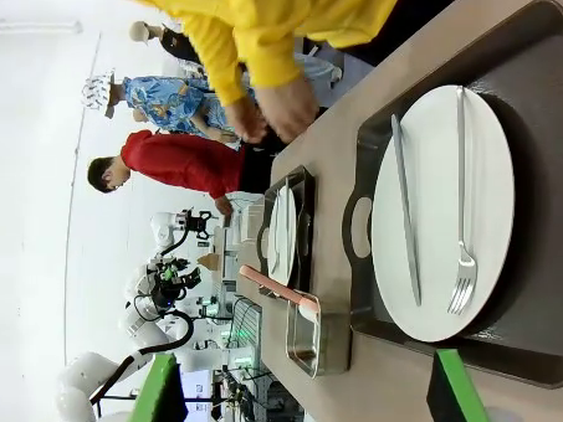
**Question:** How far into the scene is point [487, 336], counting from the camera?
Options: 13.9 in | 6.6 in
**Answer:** 13.9 in

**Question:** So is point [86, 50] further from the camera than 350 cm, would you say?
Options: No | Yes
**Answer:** Yes

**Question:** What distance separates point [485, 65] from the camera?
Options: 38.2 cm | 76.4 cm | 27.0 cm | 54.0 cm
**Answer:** 38.2 cm

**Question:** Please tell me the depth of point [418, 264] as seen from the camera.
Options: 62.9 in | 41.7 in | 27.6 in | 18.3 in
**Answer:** 18.3 in

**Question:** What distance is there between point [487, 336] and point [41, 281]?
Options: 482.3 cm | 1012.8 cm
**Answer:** 482.3 cm

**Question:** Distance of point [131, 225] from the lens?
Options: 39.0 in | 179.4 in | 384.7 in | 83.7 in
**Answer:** 179.4 in

